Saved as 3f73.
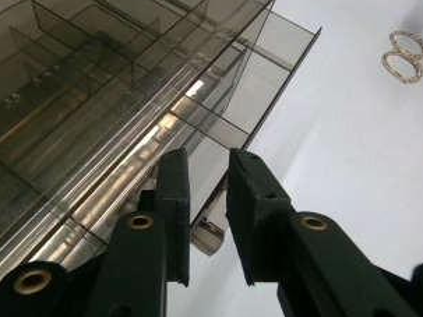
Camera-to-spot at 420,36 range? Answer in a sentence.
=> In camera coordinates, the spot at 420,36 has a depth of 38.0 cm.
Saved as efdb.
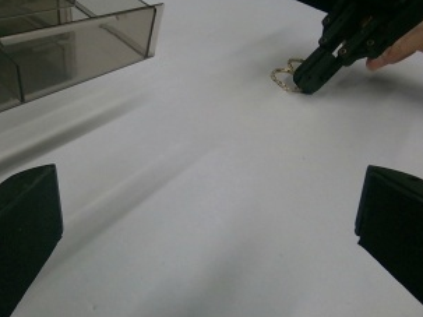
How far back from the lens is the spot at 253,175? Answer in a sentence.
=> Along the camera's viewing axis, the spot at 253,175 is 22.3 cm out.
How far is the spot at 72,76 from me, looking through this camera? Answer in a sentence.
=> From where the picture was taken, the spot at 72,76 is about 13.3 cm away.
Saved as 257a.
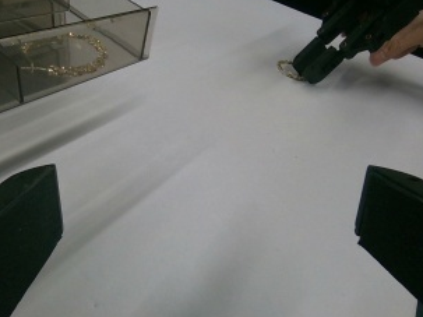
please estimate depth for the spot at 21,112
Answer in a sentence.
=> The estimated depth of the spot at 21,112 from the camera is 21.0 cm.
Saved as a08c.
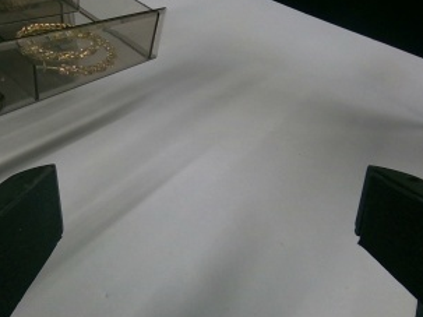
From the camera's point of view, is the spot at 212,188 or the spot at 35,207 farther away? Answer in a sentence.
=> Between the spot at 35,207 and the spot at 212,188, the one lying at greater depth is the spot at 212,188.
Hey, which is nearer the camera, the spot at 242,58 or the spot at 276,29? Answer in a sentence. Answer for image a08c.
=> Of the spot at 242,58 and the spot at 276,29, nearest the camera position is the spot at 242,58.
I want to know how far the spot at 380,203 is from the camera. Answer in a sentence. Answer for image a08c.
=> From where the picture was taken, the spot at 380,203 is about 8.0 cm away.
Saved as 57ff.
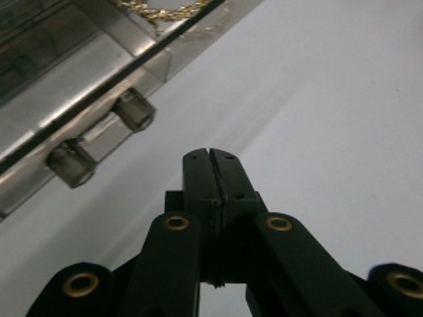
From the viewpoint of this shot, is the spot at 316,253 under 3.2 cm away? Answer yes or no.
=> no
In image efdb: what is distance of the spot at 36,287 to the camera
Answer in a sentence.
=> Along the camera's viewing axis, the spot at 36,287 is 13.4 cm out.
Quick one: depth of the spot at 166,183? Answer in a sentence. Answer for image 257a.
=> The camera depth at the spot at 166,183 is 20.0 cm.
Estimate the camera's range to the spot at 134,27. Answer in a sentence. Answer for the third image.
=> Looking through the camera, the spot at 134,27 is about 15.1 cm away.
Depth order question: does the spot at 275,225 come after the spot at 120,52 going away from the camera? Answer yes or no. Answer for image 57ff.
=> no
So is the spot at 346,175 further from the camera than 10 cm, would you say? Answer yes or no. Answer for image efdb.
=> yes
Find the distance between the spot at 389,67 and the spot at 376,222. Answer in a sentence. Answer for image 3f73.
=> The distance of the spot at 389,67 from the spot at 376,222 is about 18.5 cm.
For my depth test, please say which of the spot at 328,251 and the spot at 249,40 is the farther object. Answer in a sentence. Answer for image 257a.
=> Comparing how far the spot at 328,251 and the spot at 249,40 are from the camera, the farther is the spot at 249,40.
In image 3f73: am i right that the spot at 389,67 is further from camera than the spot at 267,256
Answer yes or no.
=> yes
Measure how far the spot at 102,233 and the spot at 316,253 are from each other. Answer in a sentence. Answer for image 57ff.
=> The spot at 102,233 and the spot at 316,253 sit about 12.2 cm from each other.
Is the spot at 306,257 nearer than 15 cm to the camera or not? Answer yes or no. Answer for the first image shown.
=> yes
